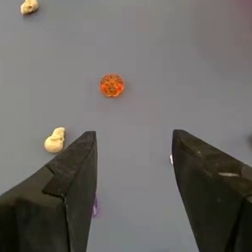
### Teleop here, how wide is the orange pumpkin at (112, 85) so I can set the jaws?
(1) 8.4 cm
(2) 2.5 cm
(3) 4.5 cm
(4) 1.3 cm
2

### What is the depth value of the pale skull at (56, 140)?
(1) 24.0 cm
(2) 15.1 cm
1

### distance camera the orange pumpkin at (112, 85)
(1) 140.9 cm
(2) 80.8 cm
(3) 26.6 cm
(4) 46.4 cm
3

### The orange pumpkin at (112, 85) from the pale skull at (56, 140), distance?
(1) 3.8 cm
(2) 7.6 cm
2

